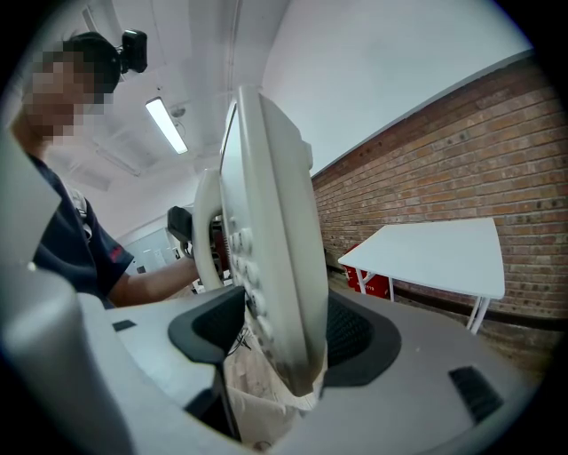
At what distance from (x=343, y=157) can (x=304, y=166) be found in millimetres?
1344

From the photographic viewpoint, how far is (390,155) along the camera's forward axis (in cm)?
75.1

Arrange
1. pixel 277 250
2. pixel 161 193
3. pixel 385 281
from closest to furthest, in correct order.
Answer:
1. pixel 277 250
2. pixel 385 281
3. pixel 161 193

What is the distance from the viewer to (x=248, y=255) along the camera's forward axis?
7.2 centimetres

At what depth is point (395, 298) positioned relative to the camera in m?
1.012

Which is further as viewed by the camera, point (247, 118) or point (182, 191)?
point (182, 191)

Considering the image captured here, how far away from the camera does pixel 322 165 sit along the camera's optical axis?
1252 mm

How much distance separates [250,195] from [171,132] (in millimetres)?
2461

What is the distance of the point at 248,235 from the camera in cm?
6.7

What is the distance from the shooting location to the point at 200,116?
1.753m

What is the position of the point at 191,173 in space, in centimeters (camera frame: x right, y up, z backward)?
(-215.2, 118.0, -267.2)

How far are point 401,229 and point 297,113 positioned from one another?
1.469 metres

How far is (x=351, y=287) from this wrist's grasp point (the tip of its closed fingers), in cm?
176.7

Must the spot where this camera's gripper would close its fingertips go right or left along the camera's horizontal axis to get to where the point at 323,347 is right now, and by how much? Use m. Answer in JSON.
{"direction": "right", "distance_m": 0.033}

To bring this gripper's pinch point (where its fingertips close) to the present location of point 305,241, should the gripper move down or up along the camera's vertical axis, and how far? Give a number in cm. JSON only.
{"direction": "up", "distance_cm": 4.4}

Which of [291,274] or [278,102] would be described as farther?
[278,102]

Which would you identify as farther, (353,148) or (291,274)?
(353,148)

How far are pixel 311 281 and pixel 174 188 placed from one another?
11.821 ft

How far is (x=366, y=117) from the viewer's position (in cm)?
66.2

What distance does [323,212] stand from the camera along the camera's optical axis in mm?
1780

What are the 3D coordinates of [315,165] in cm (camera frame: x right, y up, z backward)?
(33.8, 62.2, -134.2)

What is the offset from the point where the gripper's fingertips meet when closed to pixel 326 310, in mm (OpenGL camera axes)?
(33, 1, 35)

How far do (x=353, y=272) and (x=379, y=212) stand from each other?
714mm

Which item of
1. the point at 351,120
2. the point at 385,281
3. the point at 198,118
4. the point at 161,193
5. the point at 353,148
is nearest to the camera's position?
the point at 351,120

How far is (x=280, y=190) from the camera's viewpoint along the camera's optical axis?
2.62 inches

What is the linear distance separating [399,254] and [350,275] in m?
0.994

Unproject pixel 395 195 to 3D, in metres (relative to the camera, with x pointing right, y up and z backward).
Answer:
(0.838, 0.220, -0.829)
